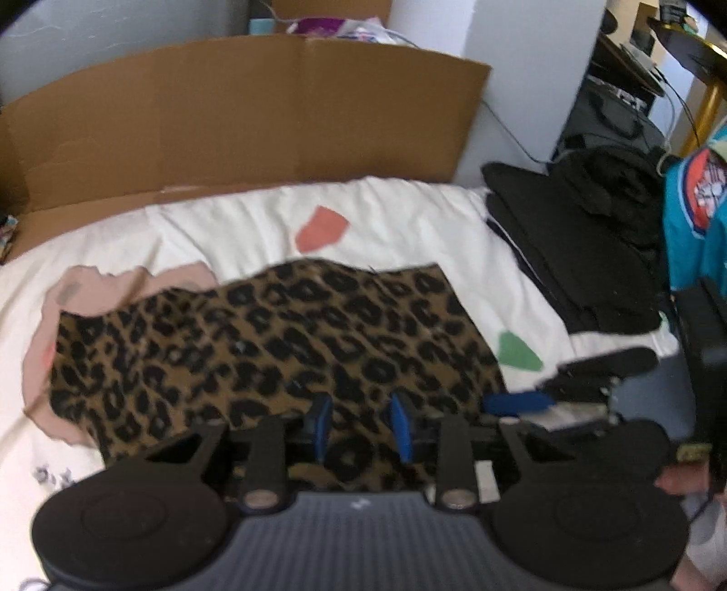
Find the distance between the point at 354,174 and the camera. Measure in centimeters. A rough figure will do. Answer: 48 cm
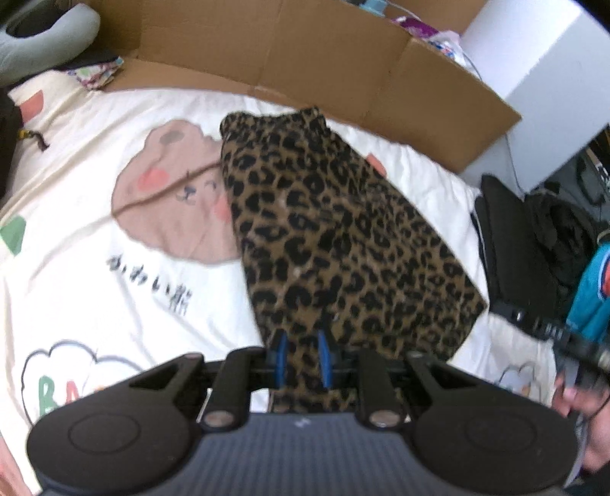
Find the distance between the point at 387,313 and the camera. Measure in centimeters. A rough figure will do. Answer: 29 cm
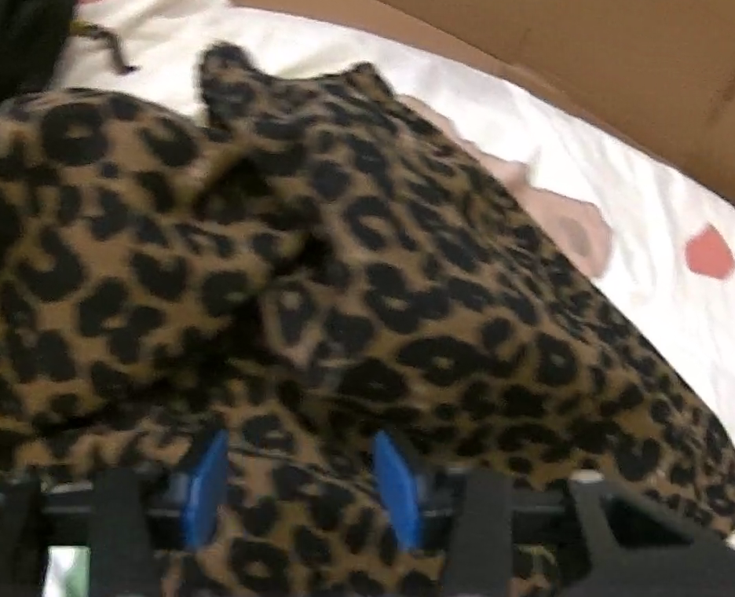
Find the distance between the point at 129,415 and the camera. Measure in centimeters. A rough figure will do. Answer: 22 cm
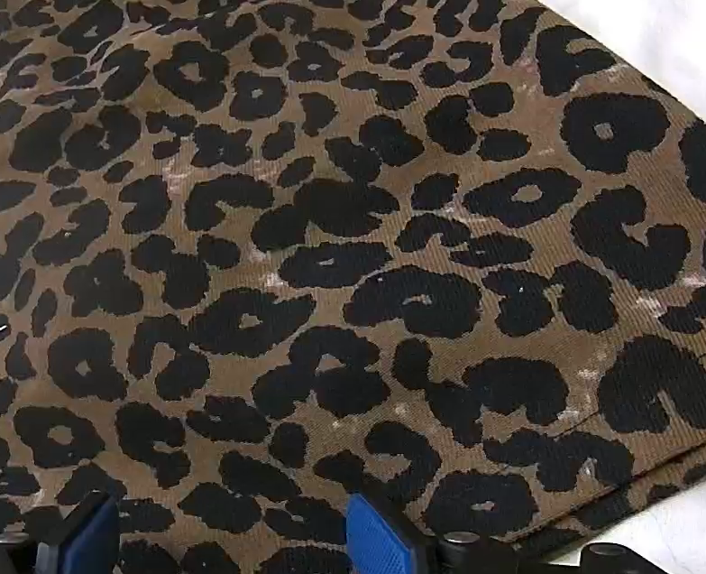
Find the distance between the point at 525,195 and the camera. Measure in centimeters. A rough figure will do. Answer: 19 cm
